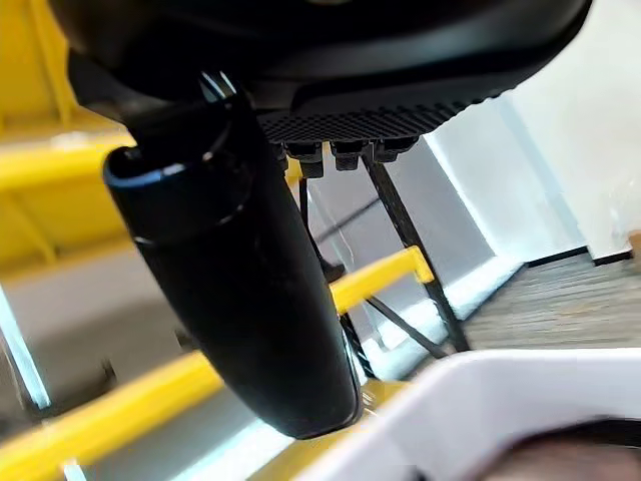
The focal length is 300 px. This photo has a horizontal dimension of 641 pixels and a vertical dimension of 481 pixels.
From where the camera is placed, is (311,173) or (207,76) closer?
(207,76)

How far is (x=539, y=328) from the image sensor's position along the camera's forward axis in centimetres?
106.5

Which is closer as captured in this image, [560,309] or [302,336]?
[302,336]

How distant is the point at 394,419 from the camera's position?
267 mm

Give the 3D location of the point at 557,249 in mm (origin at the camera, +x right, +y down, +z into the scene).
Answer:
(1383, -13, 1764)

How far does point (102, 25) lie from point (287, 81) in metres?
0.029

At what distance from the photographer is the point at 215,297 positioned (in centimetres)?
6.3

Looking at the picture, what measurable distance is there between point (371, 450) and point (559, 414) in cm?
14.5

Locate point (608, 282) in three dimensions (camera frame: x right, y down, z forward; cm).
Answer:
(107.2, 11.4, 111.9)

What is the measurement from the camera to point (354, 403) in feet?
0.311

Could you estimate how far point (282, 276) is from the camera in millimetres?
66

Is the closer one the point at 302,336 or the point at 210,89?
the point at 210,89

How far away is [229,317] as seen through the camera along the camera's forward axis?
6.6 cm

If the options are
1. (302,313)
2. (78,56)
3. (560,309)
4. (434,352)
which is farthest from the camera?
(560,309)

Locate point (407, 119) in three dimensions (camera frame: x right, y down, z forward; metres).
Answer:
(0.022, -0.033, 0.076)

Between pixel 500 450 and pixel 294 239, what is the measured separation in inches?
11.68

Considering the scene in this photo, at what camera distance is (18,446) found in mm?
346

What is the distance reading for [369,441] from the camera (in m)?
0.252

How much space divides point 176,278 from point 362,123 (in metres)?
0.057

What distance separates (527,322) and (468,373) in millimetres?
1088

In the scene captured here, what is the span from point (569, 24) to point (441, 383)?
0.970 feet

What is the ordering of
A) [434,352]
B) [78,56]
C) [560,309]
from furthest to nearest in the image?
[560,309] > [434,352] > [78,56]

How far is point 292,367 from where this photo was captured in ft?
0.250
